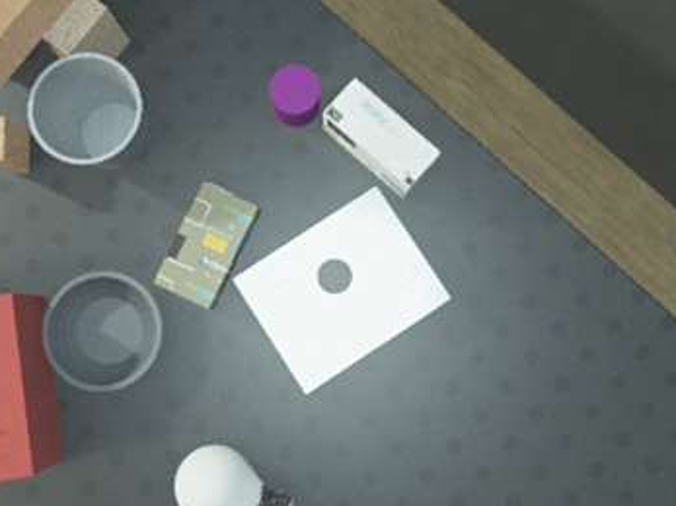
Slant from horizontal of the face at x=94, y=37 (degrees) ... 89
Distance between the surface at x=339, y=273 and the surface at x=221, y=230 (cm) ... 9.6
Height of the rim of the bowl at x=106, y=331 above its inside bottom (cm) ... 2.6
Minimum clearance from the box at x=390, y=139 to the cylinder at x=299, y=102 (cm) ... 1.1
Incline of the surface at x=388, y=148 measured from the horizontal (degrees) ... 1
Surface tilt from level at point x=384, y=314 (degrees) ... 0
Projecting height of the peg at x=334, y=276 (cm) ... 0.7
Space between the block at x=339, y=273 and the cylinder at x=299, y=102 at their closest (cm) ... 7.5
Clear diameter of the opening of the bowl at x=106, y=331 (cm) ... 8.2
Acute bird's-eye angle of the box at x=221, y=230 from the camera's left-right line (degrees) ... 65
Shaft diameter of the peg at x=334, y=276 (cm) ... 2.8
